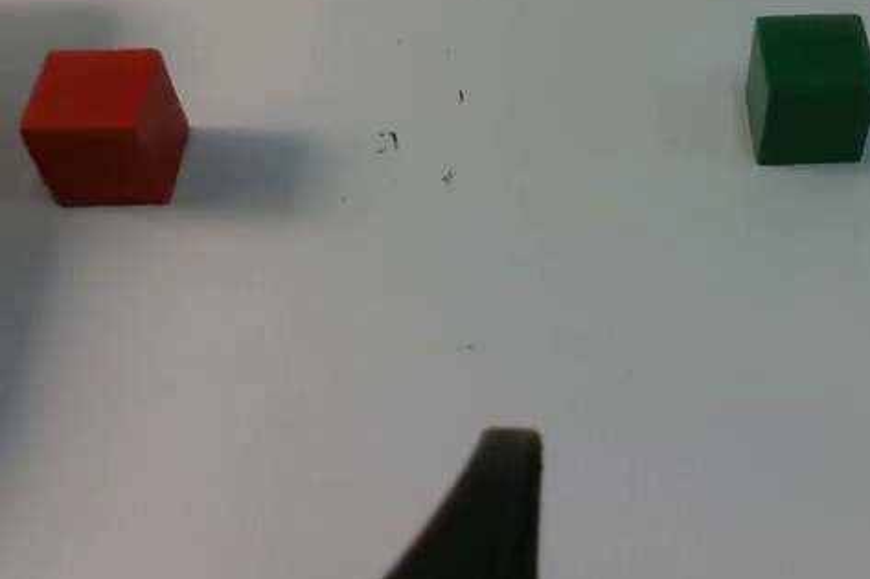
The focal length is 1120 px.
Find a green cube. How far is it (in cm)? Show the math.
Position in the image: (812, 94)
Edge pixels: (809, 15), (814, 162)
Size in the image = sqrt((814 - 809)**2 + (162 - 15)**2) = 147 px
Physical size ~ 6.7 cm
Depth = focal length * physical size / size in the image = 1120 * 6.7 / 147 = 51.0 cm
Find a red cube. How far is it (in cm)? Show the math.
Position in the image: (103, 124)
Edge pixels: (104, 50), (104, 204)
Size in the image = 204 - 50 = 154 px
Physical size ~ 6.8 cm
Depth = focal length * physical size / size in the image = 1120 * 6.8 / 154 = 49.5 cm
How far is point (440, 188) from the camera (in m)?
0.513
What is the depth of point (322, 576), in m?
0.396
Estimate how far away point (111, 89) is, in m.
0.483
